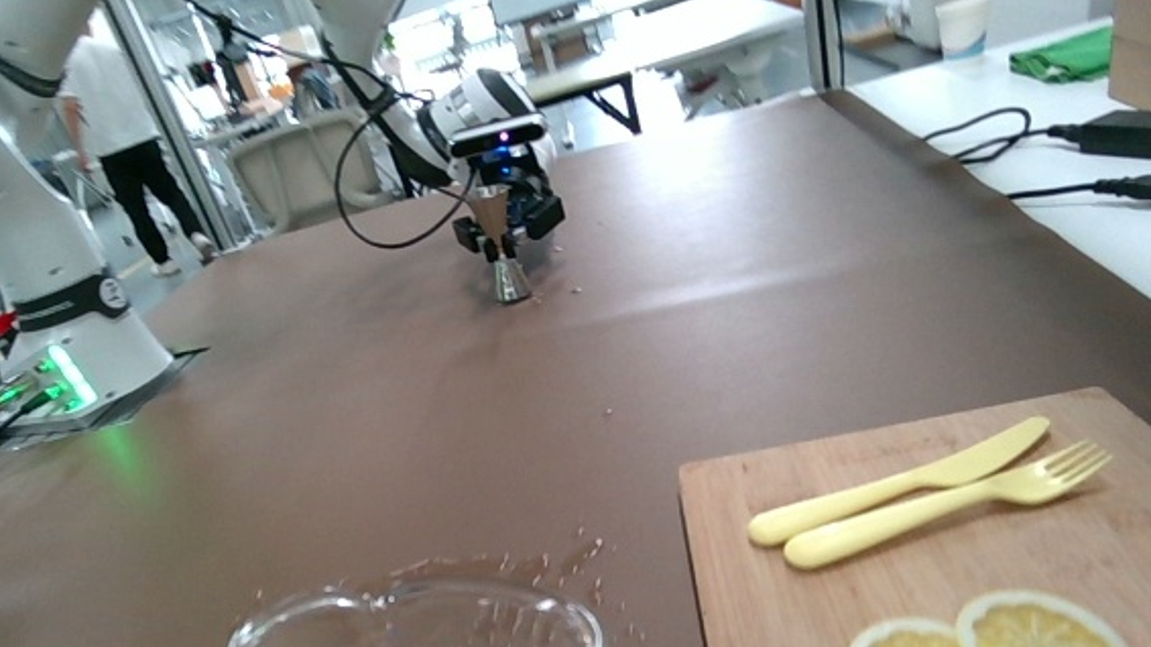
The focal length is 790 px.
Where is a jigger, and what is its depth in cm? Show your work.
Location: (489, 200)
Opposite edges: (485, 185), (513, 302)
Apparent span = √((513 − 485)² + (302 − 185)²) = 120 px
Real span ≈ 12.7 cm
Depth = focal length × real span ÷ apparent span = 790 × 12.7 ÷ 120 = 83.6 cm
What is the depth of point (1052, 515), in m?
0.36
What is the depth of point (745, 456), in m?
0.47
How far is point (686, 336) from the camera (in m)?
0.67
